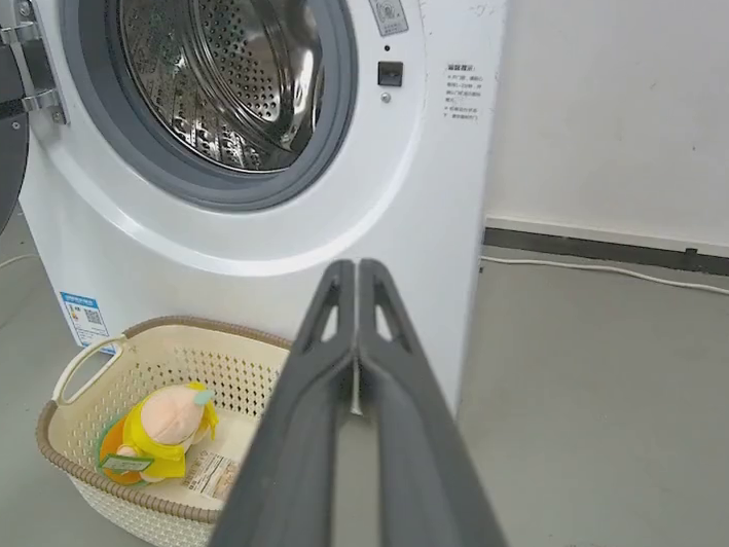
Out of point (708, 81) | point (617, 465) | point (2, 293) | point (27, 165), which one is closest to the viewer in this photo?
point (27, 165)

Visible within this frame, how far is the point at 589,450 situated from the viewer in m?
0.693

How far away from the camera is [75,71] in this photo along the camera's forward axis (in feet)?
1.778

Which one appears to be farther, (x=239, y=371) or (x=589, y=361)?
(x=589, y=361)

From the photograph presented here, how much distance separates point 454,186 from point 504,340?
471 millimetres

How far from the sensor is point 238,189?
570 mm

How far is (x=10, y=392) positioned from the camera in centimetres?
77.3

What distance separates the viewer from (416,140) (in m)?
0.462

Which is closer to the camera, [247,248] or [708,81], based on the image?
[247,248]

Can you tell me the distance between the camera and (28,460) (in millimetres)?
671

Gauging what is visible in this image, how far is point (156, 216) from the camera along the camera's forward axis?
0.622 m

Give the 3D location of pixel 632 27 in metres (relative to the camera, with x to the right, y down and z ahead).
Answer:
(0.439, -0.404, 0.815)

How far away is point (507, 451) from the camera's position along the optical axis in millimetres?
693

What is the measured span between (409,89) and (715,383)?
678 mm

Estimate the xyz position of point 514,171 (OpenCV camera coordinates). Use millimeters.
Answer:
(297, -205, 1008)

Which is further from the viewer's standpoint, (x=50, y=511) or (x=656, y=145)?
(x=656, y=145)

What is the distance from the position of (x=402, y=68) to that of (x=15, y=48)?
0.426 metres

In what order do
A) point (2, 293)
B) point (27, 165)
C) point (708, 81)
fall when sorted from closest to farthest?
1. point (27, 165)
2. point (708, 81)
3. point (2, 293)

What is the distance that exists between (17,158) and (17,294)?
559 millimetres

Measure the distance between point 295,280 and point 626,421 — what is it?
0.510 meters

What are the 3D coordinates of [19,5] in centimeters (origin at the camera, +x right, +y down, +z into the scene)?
(-37.5, -29.1, 51.0)

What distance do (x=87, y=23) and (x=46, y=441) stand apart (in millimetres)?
451

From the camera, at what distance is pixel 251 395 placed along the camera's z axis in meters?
0.693
